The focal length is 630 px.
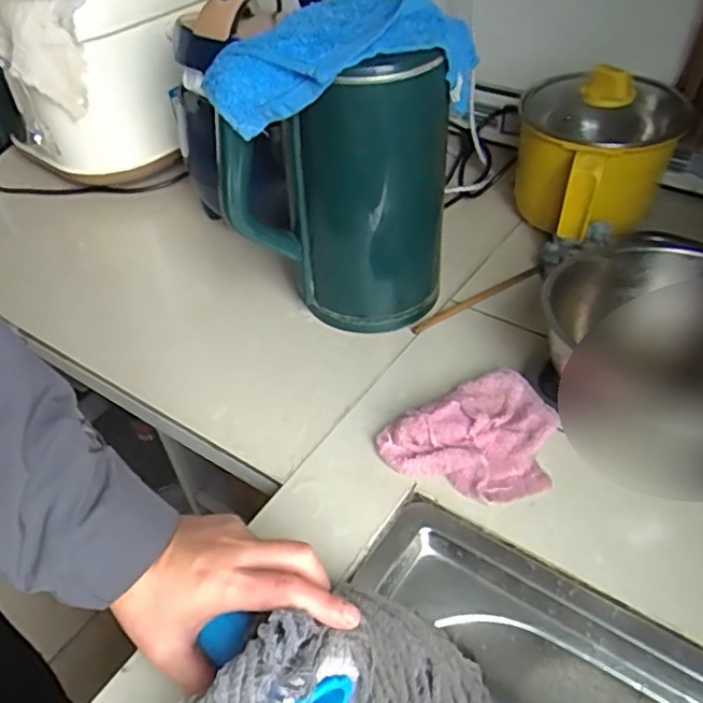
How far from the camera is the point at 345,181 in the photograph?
56.5 centimetres

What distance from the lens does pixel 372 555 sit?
0.467 meters

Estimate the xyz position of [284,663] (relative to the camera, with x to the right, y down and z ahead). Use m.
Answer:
(-0.035, 0.165, 0.325)

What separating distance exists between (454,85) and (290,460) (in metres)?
0.322

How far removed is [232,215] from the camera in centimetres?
54.4

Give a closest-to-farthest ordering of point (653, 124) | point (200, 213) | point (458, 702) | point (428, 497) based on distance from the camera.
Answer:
1. point (458, 702)
2. point (428, 497)
3. point (653, 124)
4. point (200, 213)

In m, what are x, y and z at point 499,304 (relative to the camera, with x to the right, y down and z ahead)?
(0.150, -0.047, 0.646)

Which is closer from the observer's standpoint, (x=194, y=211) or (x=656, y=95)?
(x=656, y=95)

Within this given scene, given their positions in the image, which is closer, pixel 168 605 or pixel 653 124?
pixel 168 605

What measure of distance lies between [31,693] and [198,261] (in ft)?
1.712

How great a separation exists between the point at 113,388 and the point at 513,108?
0.588 meters

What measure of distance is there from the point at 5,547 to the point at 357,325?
14.42 inches

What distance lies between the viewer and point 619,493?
1.626 feet

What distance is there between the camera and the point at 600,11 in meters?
0.949

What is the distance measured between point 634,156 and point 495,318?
20.8 centimetres

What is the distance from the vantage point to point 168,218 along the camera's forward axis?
2.709 feet

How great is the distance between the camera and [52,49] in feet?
2.285

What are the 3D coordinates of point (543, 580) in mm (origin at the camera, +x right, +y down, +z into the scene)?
(138, 165, 447)

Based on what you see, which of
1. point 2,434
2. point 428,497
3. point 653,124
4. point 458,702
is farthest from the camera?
point 653,124

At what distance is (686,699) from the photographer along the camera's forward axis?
0.398 m

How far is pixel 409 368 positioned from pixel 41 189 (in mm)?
573

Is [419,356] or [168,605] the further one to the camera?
[419,356]

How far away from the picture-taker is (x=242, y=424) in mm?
551
